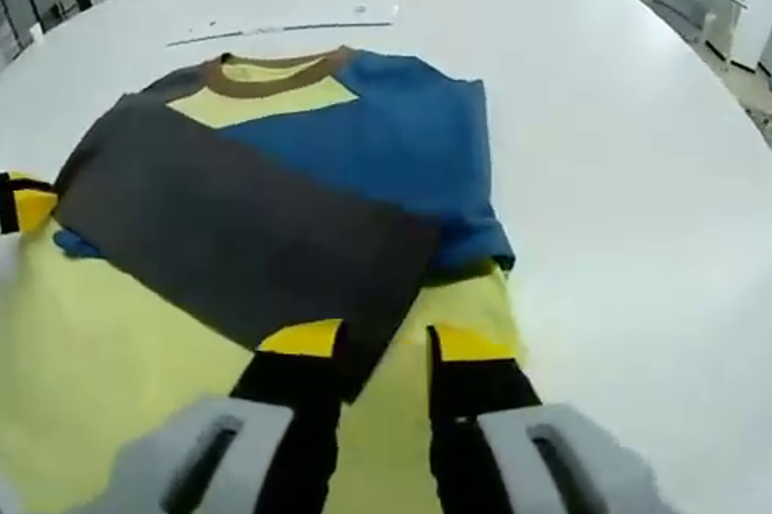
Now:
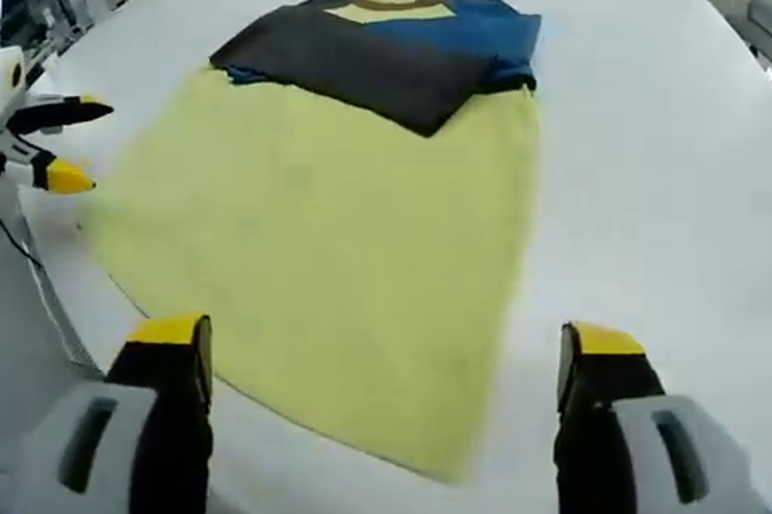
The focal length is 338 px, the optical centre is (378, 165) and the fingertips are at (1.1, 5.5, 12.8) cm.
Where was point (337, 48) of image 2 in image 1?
[175, 196]
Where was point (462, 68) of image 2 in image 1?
[392, 238]
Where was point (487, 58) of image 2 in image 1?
[432, 213]
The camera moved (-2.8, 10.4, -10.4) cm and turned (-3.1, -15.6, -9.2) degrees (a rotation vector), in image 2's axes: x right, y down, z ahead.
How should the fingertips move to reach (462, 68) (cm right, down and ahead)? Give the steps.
Match in image 1: (392, 238)
Lens distortion: small
With the camera's turn undone = (392, 238) rotated by (3.1, 15.6, 9.2) degrees = (475, 231)
Parallax in y = 231 - 68 = 163 px
Pixels from centre = 231 - 165 = 66 px
Depth = (focal length · move down - pixels from centre · move ahead) / parallax = (338 · 10.4 - 66 · (-10.4)) / 163 = (3515.2 - (-686.4)) / 163 = 4201.6 / 163 = 25.8 cm
Right of the camera ≈ 6.7 cm
Down from the camera ≈ -7.8 cm
Offset = (right, down, depth) - fingertips = (6.7, -7.8, 25.8) - (1.1, 5.5, 12.8) = (5.6, -13.3, 13.0) cm
Is that point where the fingertips would close? no
